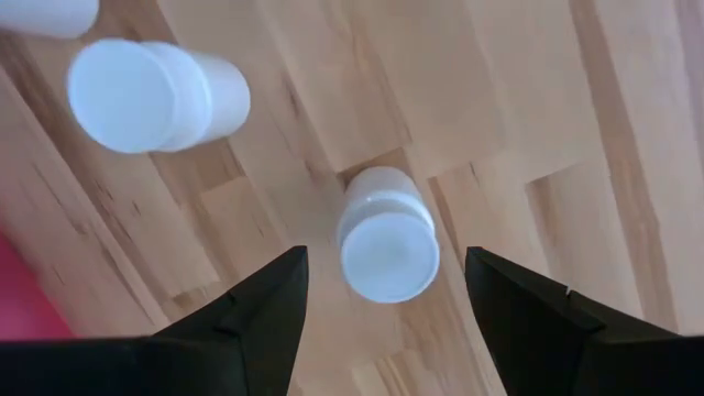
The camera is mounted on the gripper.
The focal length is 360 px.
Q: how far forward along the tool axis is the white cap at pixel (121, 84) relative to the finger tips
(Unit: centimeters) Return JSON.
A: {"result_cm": 2.1}
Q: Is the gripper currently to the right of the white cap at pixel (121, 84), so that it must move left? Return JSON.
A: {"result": true}
